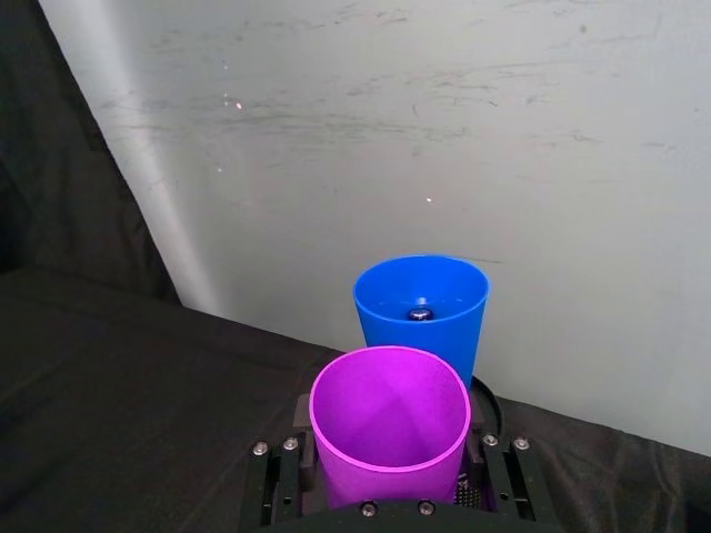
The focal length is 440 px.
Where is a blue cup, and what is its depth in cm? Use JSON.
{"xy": [423, 302], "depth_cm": 23.6}
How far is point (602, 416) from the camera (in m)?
0.700
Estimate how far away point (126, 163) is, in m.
0.902
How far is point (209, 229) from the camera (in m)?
0.916
